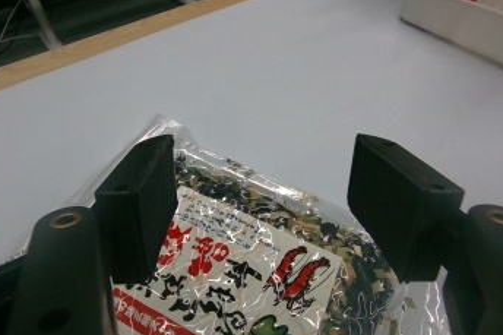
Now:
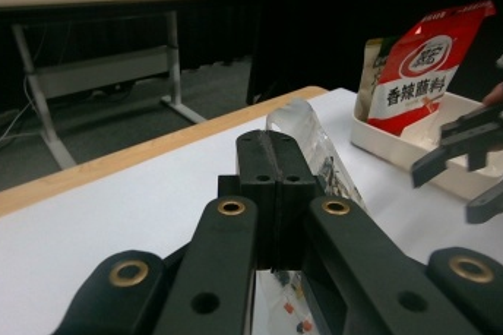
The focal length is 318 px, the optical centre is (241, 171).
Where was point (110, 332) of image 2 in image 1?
on the gripper
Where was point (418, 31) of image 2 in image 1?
out of view
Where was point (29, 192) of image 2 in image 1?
out of view
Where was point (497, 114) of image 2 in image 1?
out of view
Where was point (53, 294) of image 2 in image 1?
[6, 203]
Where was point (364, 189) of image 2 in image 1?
[415, 77]
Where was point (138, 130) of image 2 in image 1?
hidden
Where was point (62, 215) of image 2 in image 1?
[21, 108]
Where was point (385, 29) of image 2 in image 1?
out of view
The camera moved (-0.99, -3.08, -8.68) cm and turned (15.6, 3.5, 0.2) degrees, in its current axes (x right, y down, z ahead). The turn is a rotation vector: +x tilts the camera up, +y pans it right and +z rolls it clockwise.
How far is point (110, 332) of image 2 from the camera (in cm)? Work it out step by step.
Same point in image 1: it moves with the camera, so can't triangulate
Depth ~ 4.6 cm
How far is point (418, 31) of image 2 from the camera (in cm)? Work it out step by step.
Same point in image 1: out of view, so can't triangulate
Depth ~ 40.3 cm
